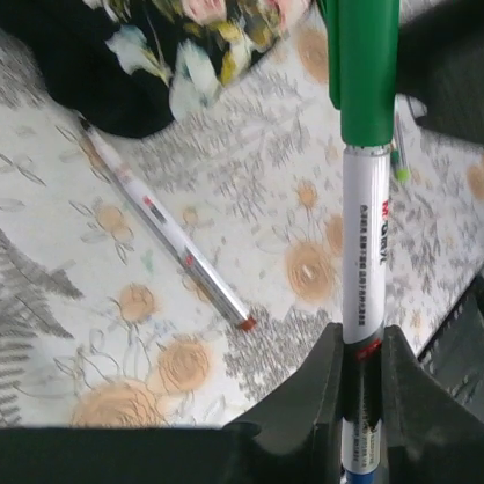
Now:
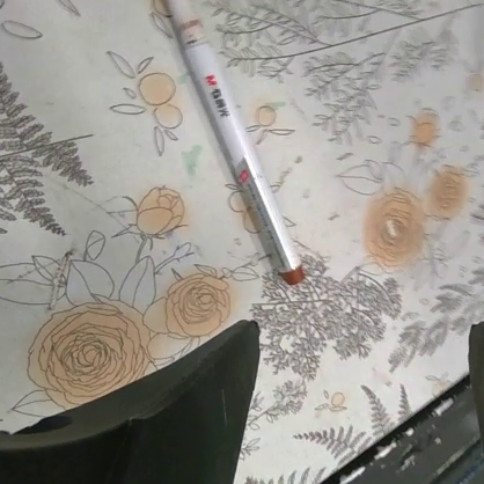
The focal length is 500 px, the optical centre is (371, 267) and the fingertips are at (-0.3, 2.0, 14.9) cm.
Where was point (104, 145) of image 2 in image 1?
[84, 266]
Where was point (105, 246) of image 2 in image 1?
[104, 338]
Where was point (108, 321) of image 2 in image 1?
[122, 394]
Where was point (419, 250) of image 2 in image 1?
[334, 282]
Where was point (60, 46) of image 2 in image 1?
[37, 208]
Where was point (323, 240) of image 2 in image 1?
[260, 293]
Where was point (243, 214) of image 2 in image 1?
[196, 290]
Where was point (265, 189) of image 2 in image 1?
[208, 266]
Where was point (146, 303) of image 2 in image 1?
[145, 374]
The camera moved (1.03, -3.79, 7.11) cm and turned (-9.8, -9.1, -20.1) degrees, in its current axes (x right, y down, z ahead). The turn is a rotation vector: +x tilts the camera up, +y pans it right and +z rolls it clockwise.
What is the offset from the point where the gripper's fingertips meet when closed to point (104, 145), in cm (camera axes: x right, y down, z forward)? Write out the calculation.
Match in image 1: (84, 266)
Lens distortion: small
Corrected for the turn = (84, 266) rotated by (9.8, 9.1, 20.1) degrees = (205, 103)
Shift in x = 205 − 104 = 101 px
Pixels from centre = 205 − 371 = -166 px
Depth = (focal length × move right − pixels from centre × move ahead) / shift = (500 × 1.03 − (-166) × 7.11) / 101 = (515 − (-1180.26)) / 101 = 1695.26 / 101 = 16.8 cm
Right of the camera ≈ -9.1 cm
Down from the camera ≈ -4.2 cm
From the fingertips = (right, down, depth) − fingertips = (-9.1, -4.2, 16.8) − (-0.3, 2.0, 14.9) = (-8.8, -6.2, 1.9) cm
Would closing now pinch that exact spot? no
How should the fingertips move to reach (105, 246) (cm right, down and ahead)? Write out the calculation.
Match in image 1: (104, 338)
Lens distortion: small
Corrected for the turn = (104, 338) rotated by (9.8, 9.1, 20.1) degrees = (203, 175)
Shift in x = 203 − 105 = 98 px
Pixels from centre = 203 − 371 = -168 px
Depth = (focal length × move right − pixels from centre × move ahead) / shift = (500 × 1.03 − (-168) × 7.11) / 98 = (515 − (-1194.48)) / 98 = 1709.48 / 98 = 17.4 cm
Right of the camera = (x − centre x) × depth / focal length = (105 − 371) × 17.4 / 500 = -9.3 cm
Down from the camera = (y − centre y) × depth / focal length = (246 − 267) × 17.4 / 500 = -0.7 cm
From the fingertips = (right, down, depth) − fingertips = (-9.3, -0.7, 17.4) − (-0.3, 2.0, 14.9) = (-9.0, -2.7, 2.5) cm
Would closing now pinch that exact spot? no
